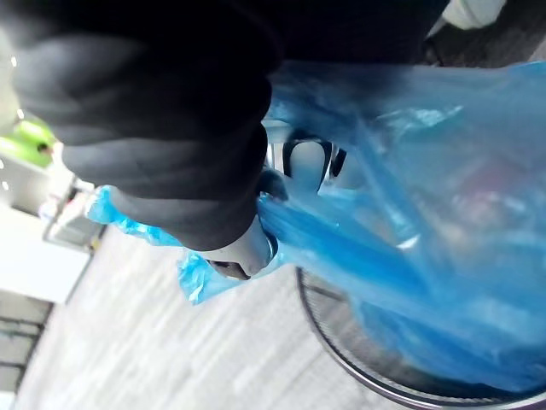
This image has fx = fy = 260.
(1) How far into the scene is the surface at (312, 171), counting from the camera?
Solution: 11.2 cm
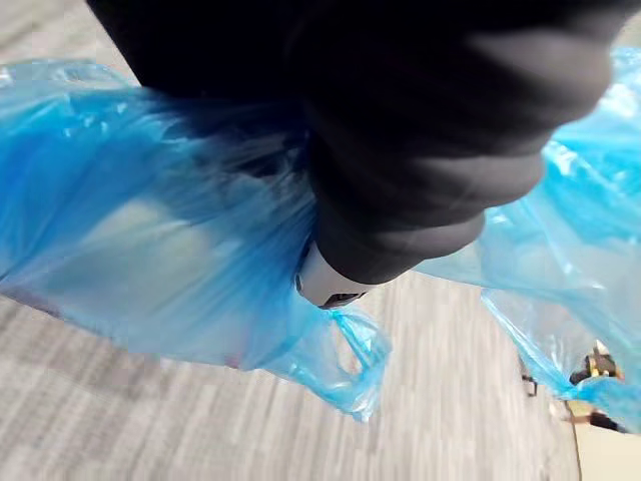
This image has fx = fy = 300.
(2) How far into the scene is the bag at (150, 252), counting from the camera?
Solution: 12.5 cm
